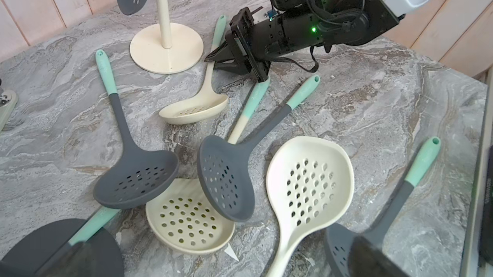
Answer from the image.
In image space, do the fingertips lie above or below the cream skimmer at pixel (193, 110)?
The fingertips appear below the cream skimmer at pixel (193, 110) in the picture.
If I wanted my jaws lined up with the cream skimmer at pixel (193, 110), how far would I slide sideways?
Probably 0.043m left.
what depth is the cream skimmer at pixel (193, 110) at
The cream skimmer at pixel (193, 110) sits about 0.411m away.
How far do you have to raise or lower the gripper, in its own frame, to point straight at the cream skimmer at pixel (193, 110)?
The up/down offset of the cream skimmer at pixel (193, 110) from the tool axis, in the gripper frame, is 0.110m down.
